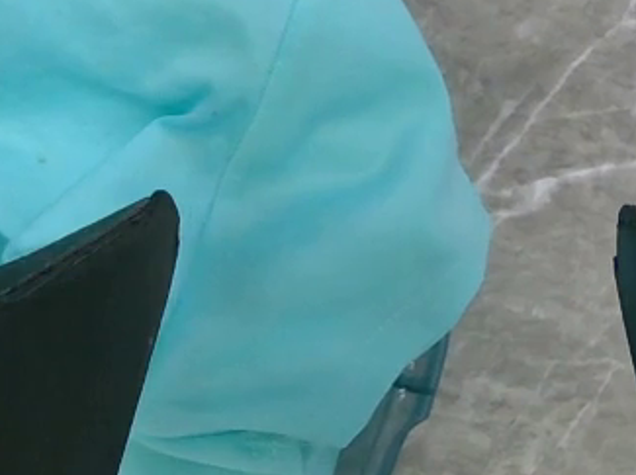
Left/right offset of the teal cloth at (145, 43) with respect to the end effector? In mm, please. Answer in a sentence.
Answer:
I need to move sideways to line up with the teal cloth at (145, 43), and the move is 79 millimeters left.
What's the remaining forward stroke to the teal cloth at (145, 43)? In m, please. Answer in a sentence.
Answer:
The remaining forward travel before the fingers are even with the teal cloth at (145, 43) is 0.084 meters.
